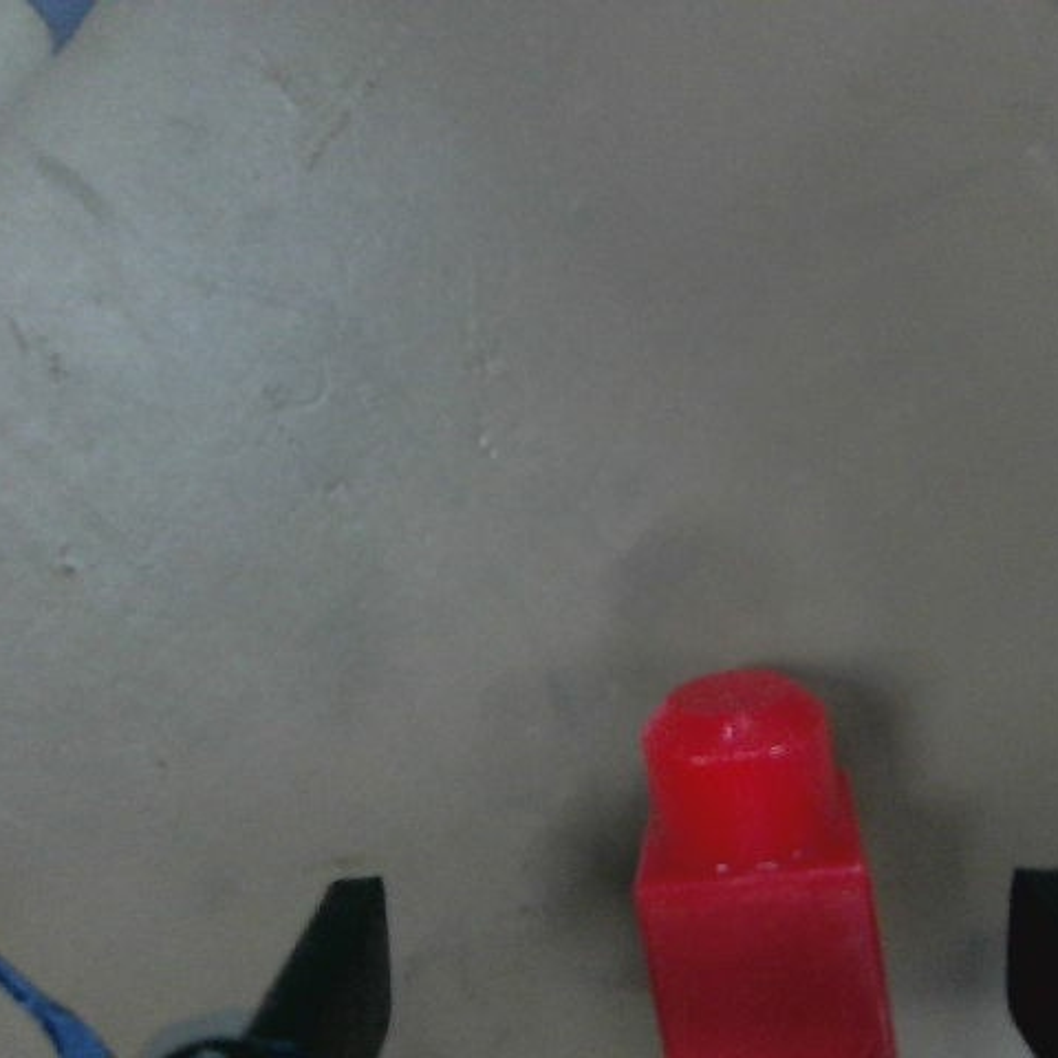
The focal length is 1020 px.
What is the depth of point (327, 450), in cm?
16.1
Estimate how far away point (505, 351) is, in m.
0.15
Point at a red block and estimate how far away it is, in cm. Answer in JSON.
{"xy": [757, 915], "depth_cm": 13.3}
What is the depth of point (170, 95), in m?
0.15
